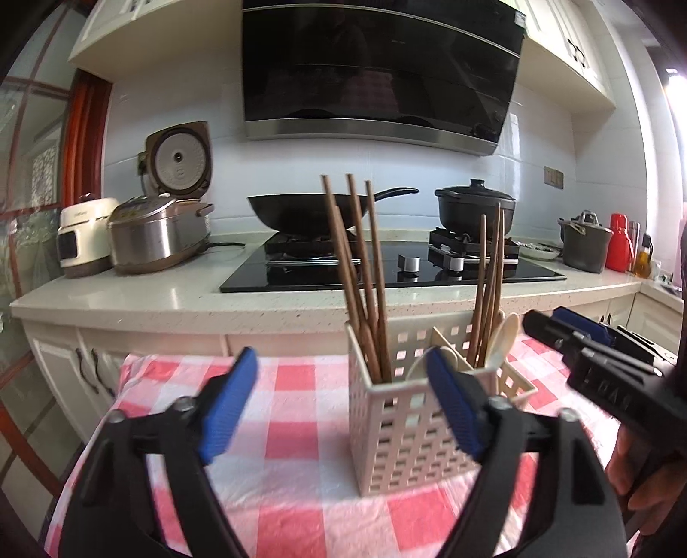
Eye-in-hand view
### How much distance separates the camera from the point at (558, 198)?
approximately 100.3 cm

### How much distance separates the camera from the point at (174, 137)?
approximately 64.3 cm

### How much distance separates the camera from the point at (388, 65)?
approximately 58.9 cm

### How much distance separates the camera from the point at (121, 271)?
approximately 51.9 cm

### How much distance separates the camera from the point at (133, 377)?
approximately 30.8 cm

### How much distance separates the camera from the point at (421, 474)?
approximately 17.6 cm

